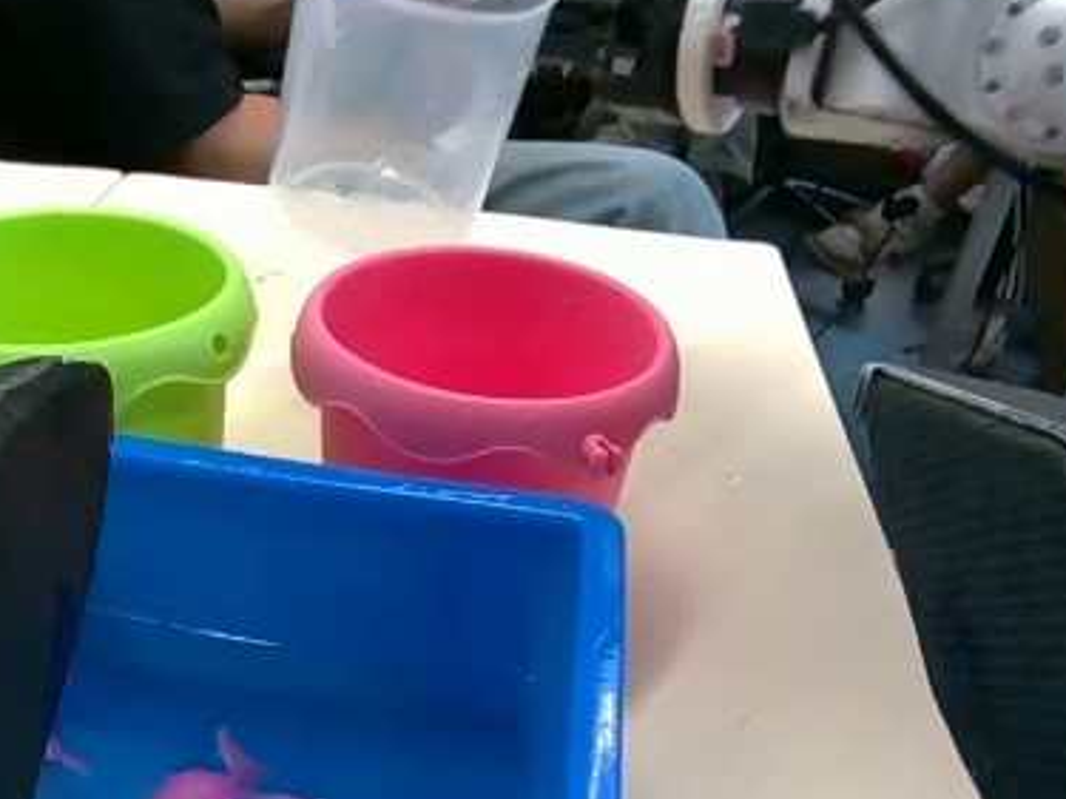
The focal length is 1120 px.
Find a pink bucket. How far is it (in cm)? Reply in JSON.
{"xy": [550, 359], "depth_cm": 35.4}
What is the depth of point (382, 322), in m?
0.357
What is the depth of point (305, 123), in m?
0.415
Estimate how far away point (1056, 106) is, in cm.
32.0
